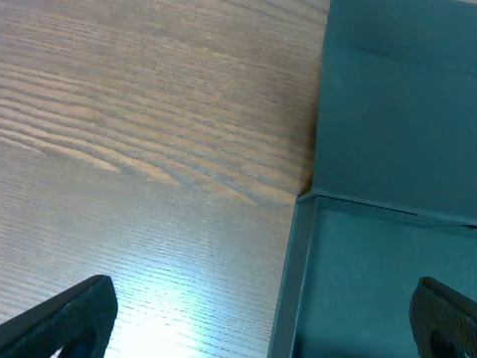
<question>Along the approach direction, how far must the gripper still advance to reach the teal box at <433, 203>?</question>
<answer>137 mm.</answer>
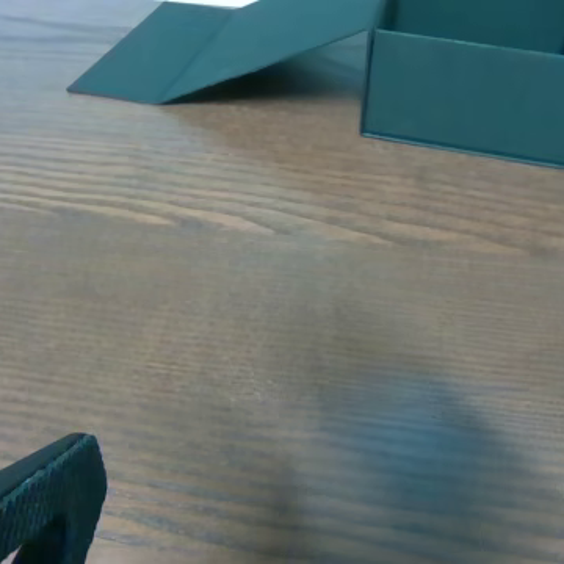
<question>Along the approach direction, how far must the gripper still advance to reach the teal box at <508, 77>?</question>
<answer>298 mm.</answer>
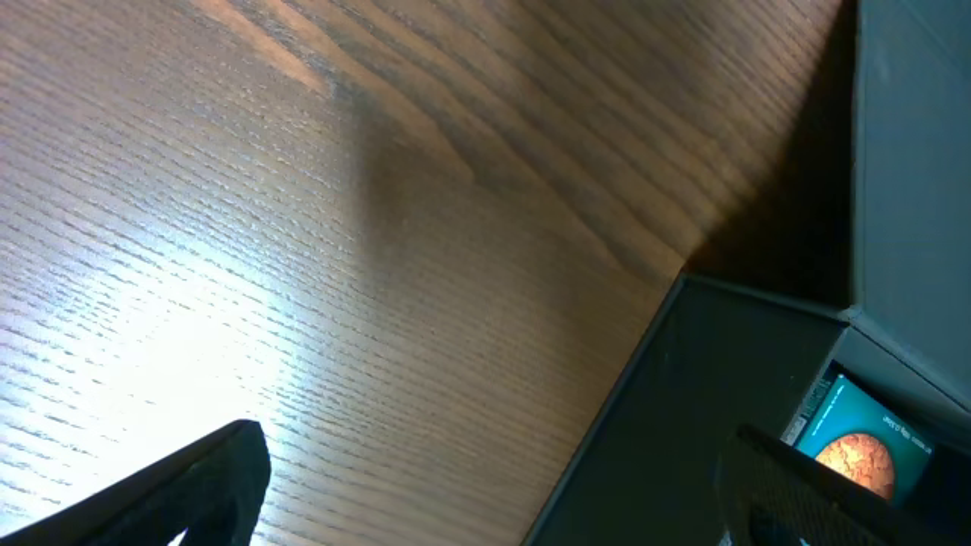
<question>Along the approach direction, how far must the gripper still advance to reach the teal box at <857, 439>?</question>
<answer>92 mm.</answer>
